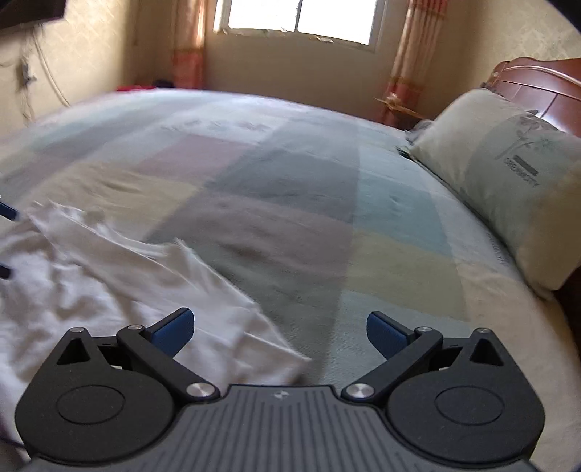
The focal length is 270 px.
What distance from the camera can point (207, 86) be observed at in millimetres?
2086

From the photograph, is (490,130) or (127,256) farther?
(490,130)

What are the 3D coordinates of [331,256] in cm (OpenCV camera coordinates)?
(6.1, 0.8, 32.8)

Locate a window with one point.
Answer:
[298,18]

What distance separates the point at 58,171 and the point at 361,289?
62.2 cm

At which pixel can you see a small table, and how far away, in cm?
(398,109), 143.5 cm

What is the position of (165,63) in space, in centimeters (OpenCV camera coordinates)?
(-110.6, -177.2, 195.1)

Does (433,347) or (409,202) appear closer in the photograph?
(433,347)

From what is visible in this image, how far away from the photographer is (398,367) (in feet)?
0.22

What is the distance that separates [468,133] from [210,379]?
2.376 ft

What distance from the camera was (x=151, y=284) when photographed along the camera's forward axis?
0.813 feet

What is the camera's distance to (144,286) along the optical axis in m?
0.24

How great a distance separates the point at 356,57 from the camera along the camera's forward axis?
5.519 feet

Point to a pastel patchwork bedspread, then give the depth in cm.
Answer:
(290,200), 41.5 cm

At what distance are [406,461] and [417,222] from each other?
0.46m

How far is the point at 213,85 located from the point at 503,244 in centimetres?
246.2

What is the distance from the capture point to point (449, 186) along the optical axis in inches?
23.04

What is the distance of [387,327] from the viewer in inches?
4.36

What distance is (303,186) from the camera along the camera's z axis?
455 millimetres

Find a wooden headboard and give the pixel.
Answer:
[537,90]

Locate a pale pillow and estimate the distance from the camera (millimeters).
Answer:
(508, 181), 380 millimeters

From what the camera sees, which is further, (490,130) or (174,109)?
(174,109)
